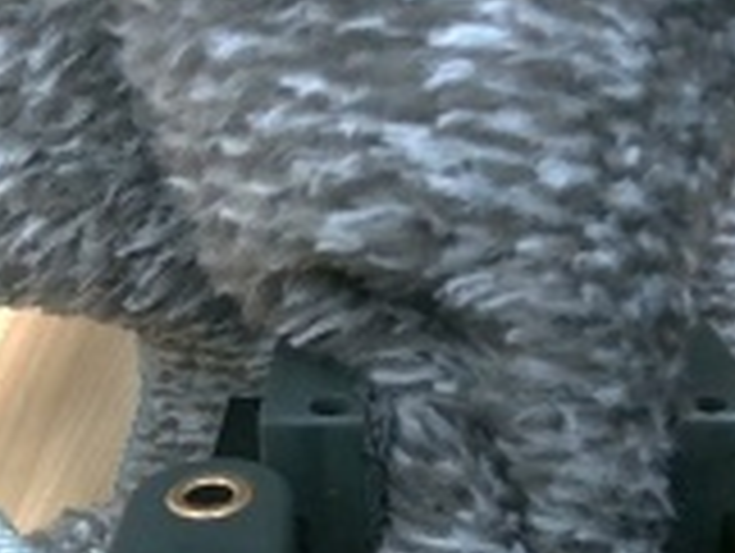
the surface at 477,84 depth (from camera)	83mm
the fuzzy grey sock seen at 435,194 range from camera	82mm
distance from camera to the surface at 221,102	90mm
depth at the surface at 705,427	82mm
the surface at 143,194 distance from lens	106mm
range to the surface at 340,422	81mm
